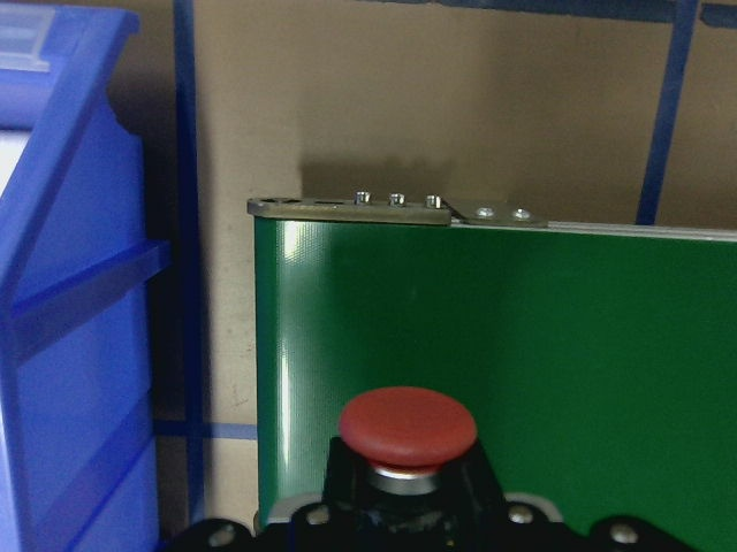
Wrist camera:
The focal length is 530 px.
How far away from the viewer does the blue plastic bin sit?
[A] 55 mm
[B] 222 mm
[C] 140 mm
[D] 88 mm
B
